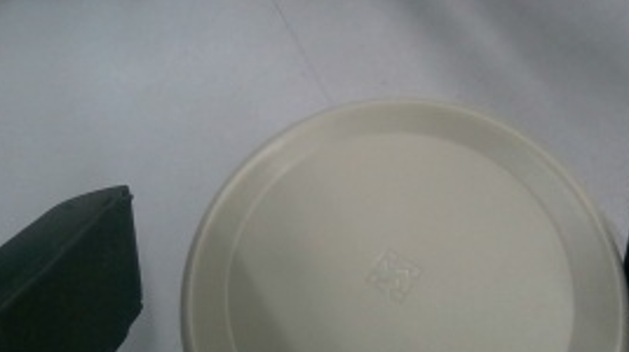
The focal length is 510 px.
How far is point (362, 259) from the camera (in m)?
0.093
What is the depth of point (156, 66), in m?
0.154
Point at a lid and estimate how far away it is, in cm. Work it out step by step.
Position in the image: (407, 313)
Opposite edges: (186, 279), (623, 279)
Size in the image = 623 - 186 = 437 px
True size ~ 6.8 cm
Distance from the camera = focal length * true size / size in the image = 510 * 6.8 / 437 = 7.9 cm
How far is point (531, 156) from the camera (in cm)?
10.1
